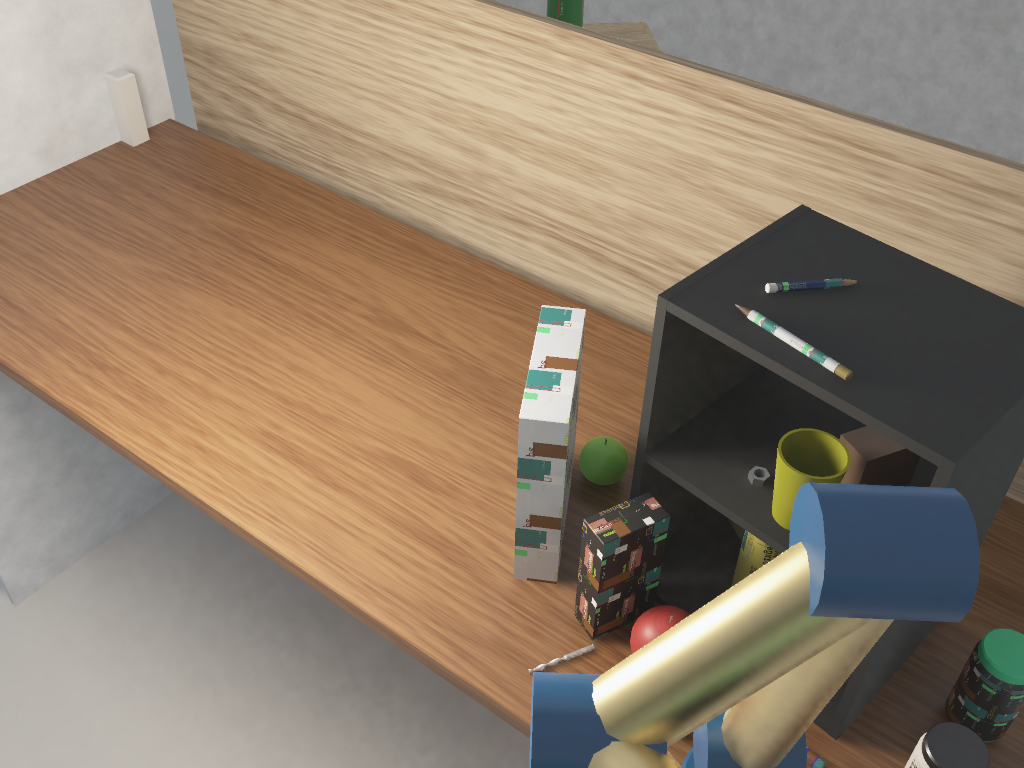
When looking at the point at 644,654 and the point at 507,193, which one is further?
the point at 507,193

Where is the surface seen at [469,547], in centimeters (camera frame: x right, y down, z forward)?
(-5.4, 20.7, 131.2)

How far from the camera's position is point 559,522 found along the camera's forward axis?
1.20 m

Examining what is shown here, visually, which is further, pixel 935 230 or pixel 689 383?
pixel 935 230

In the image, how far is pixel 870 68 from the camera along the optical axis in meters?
3.96

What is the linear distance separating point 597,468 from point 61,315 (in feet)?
2.98

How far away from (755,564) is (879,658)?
0.18 metres

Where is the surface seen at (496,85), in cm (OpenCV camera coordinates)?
(-2.5, -48.1, 166.6)

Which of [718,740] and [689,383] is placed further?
[689,383]

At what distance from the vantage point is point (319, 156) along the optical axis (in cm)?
204.4

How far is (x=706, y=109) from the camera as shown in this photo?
1.45 meters

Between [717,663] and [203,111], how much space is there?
189.0 centimetres

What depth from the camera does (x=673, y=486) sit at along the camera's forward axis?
124.0cm

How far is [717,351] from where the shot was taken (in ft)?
3.73

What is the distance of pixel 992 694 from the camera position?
1.06m

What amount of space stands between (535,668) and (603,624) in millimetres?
94

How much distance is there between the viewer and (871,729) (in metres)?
1.13
